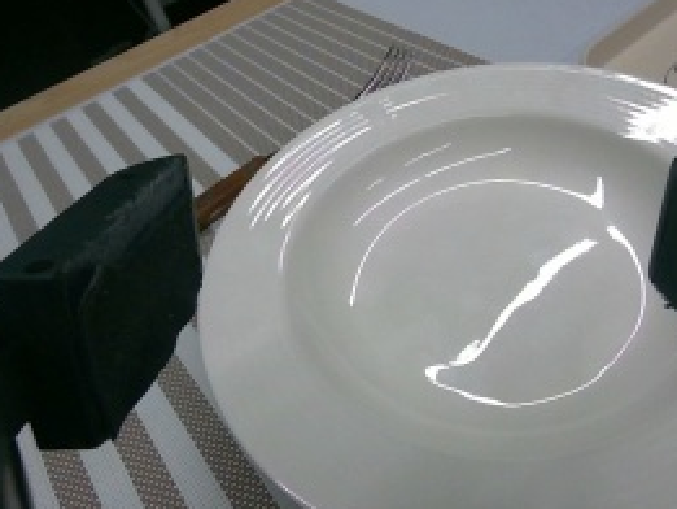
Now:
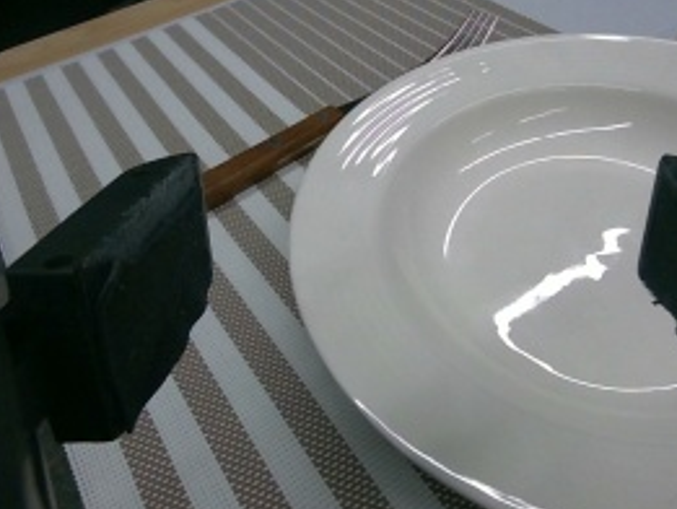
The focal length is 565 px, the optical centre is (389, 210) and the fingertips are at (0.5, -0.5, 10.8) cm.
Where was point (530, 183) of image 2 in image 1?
[443, 212]
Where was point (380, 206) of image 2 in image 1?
[288, 257]
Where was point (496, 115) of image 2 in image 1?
[407, 150]
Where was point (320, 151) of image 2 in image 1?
[232, 210]
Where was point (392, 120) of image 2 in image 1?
[307, 165]
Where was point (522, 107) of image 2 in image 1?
[431, 140]
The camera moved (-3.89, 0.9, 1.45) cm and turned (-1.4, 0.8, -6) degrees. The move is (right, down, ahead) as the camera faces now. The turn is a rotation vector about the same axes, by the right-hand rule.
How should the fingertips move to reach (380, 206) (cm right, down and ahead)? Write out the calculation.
Same point in image 1: (288, 257)
Lens distortion: small
With the camera's turn undone = (288, 257) rotated by (1.4, -0.8, 6) degrees = (276, 232)
Parallax in x = 276 − 380 = -104 px
Pixels from centre = 276 − 389 = -113 px
Depth = (focal length × move right − pixels from centre × move ahead) / parallax = (565 × (-3.89) − (-113) × 1.45) / (-104) = (-2197.85 − (-163.85)) / (-104) = -2034 / (-104) = 19.6 cm
Right of the camera = (x − centre x) × depth / focal length = (380 − 389) × 19.6 / 565 = -0.3 cm
Down from the camera = (y − centre y) × depth / focal length = (206 − 210) × 19.6 / 565 = -0.1 cm
Offset = (right, down, depth) − fingertips = (-0.3, -0.1, 19.6) − (0.5, -0.5, 10.8) = (-0.8, 0.4, 8.8) cm
Would the fingertips close on that exact spot? no
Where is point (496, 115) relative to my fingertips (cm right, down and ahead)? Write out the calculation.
Same point in image 1: (407, 150)
Lens distortion: small
With the camera's turn undone = (407, 150) rotated by (1.4, -0.8, 6) degrees = (406, 138)
Parallax in x = 406 − 496 = -90 px
Pixels from centre = 406 − 389 = 17 px
Depth = (focal length × move right − pixels from centre × move ahead) / parallax = (565 × (-3.89) − 17 × 1.45) / (-90) = (-2197.85 − 24.65) / (-90) = -2222.5 / (-90) = 24.7 cm
Right of the camera = (x − centre x) × depth / focal length = (496 − 389) × 24.7 / 565 = 4.7 cm
Down from the camera = (y − centre y) × depth / focal length = (115 − 210) × 24.7 / 565 = -4.2 cm
Offset = (right, down, depth) − fingertips = (4.7, -4.2, 24.7) − (0.5, -0.5, 10.8) = (4.2, -3.7, 13.9) cm
Would the fingertips close on that exact spot? no
